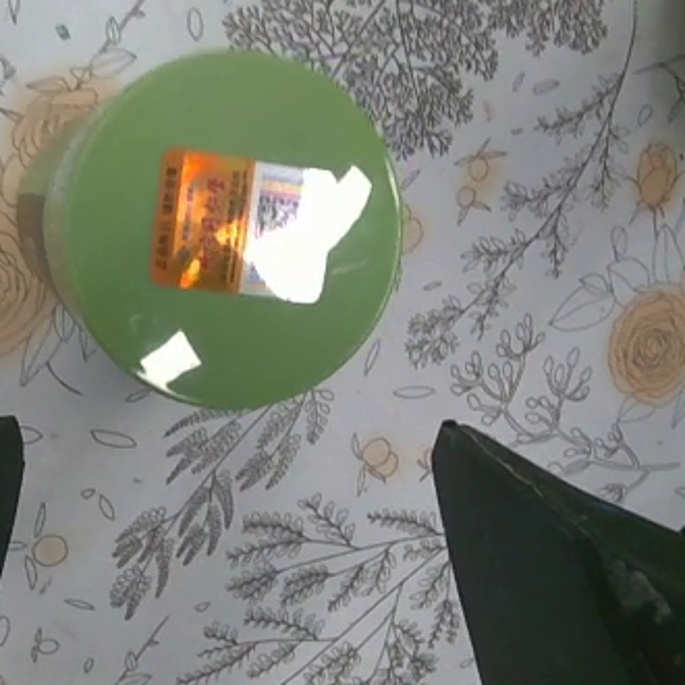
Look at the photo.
1. How far are the pincers' tips from the lid at pixel (231, 331)?
Approximately 42 mm.
